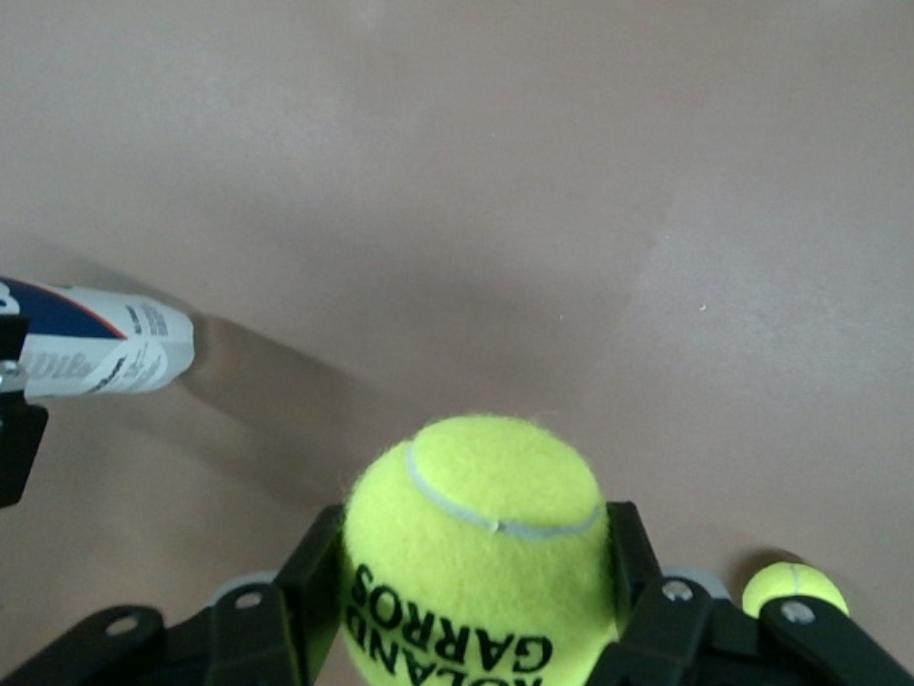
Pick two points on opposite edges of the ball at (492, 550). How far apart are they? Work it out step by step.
Actual size ≈ 5.5 cm
Edge pixels: (344, 550), (611, 550)
Size in the image = 611 - 344 = 267 px
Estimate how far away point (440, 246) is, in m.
0.502
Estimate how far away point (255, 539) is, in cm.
53.3
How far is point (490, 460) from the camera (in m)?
0.131
